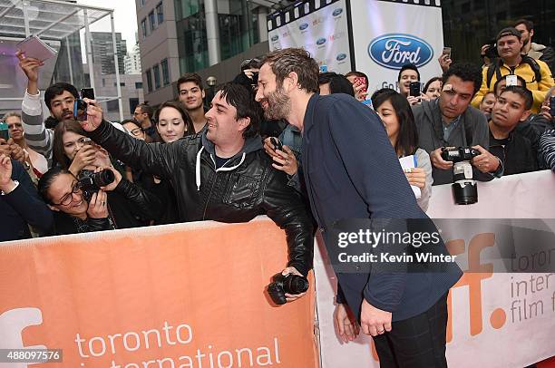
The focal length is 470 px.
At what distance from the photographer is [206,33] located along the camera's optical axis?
81.3 ft

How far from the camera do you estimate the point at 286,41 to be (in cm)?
828

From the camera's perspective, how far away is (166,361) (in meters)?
2.46

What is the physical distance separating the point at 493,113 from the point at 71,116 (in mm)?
3402

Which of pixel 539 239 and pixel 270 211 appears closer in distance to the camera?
pixel 270 211

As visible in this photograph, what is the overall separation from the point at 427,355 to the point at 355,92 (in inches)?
104

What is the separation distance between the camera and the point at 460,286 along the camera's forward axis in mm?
2785

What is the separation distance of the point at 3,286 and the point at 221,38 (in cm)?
2318

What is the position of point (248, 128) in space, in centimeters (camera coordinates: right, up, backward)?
(-16, 30, -251)

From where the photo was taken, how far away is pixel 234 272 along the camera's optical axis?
2520mm

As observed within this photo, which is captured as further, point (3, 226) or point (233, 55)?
point (233, 55)

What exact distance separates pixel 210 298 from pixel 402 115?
1.50 metres

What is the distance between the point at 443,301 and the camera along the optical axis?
1.79 m

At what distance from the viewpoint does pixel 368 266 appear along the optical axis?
66.5 inches

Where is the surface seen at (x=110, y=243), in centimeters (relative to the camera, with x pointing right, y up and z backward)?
(-86, -31, -240)

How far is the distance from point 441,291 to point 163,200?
6.22 feet

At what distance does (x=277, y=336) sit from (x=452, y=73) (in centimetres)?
210

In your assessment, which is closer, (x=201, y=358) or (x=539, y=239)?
(x=201, y=358)

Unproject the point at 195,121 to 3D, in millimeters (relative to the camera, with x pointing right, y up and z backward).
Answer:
(-752, 569, -4262)

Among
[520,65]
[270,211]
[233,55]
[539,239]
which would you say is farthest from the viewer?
[233,55]

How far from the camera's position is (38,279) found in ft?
7.79

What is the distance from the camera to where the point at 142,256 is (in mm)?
2422

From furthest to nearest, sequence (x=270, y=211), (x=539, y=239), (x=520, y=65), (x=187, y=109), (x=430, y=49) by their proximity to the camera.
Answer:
(x=430, y=49), (x=520, y=65), (x=187, y=109), (x=539, y=239), (x=270, y=211)
